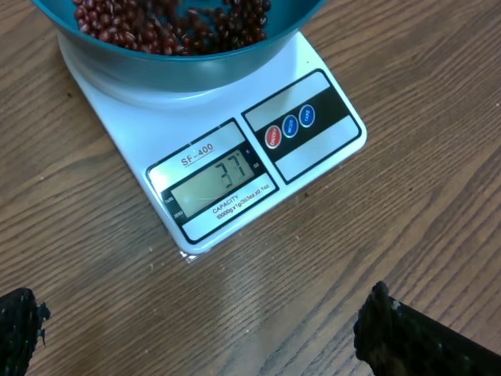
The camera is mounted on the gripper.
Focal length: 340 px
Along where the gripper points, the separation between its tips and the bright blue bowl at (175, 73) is 3.6 inches.
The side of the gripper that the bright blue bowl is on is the left.
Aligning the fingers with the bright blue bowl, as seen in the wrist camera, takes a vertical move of 2.0 inches up.
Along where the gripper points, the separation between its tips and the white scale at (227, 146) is 5.4 inches.
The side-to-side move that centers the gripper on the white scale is 0.6 inches to the right.
